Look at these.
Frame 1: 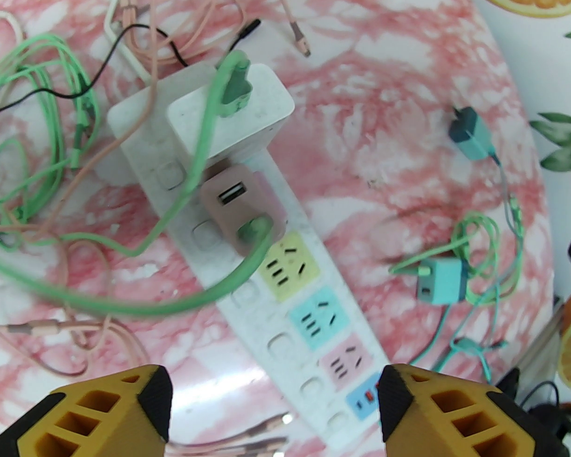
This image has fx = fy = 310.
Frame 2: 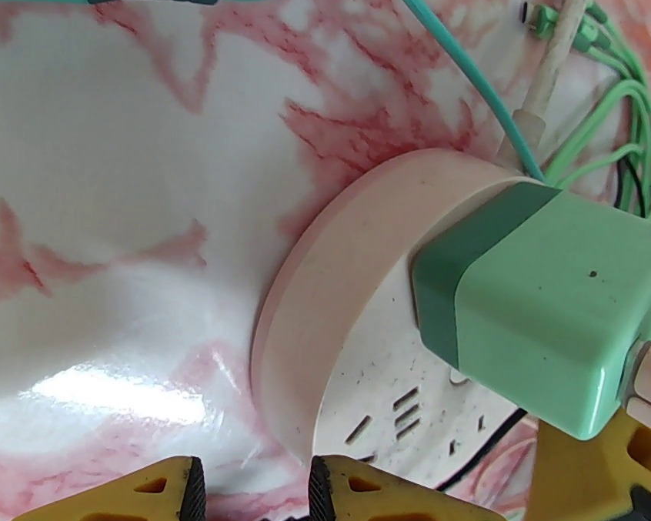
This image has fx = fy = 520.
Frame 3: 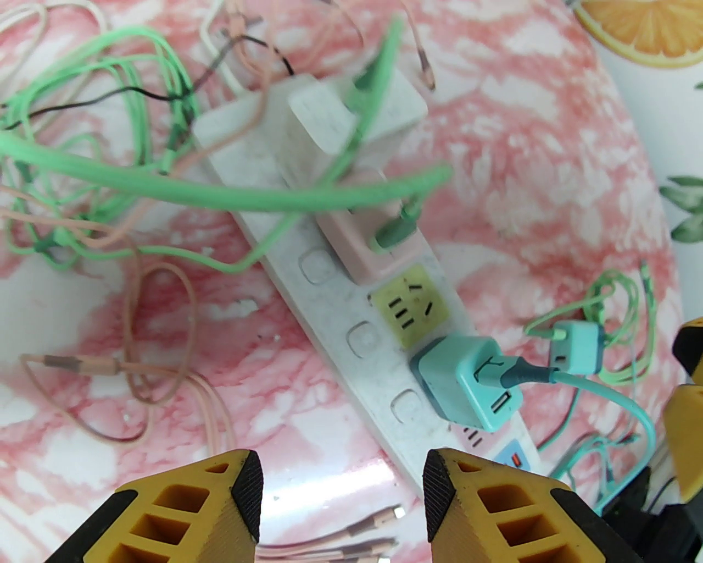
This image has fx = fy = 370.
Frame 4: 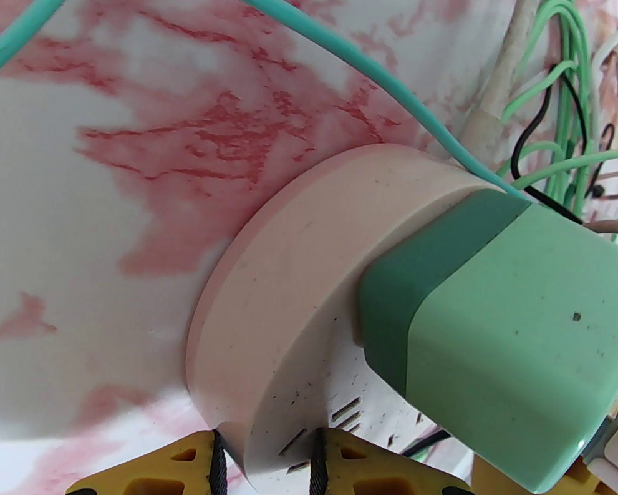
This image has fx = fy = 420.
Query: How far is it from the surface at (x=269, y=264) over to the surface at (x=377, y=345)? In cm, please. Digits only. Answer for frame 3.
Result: 6.5
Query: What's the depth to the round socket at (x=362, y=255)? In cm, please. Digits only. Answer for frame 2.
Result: 10.6
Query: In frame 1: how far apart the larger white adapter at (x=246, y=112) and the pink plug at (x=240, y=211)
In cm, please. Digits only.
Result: 4.4
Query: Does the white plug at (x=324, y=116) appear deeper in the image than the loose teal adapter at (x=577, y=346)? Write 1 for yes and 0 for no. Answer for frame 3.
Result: 0
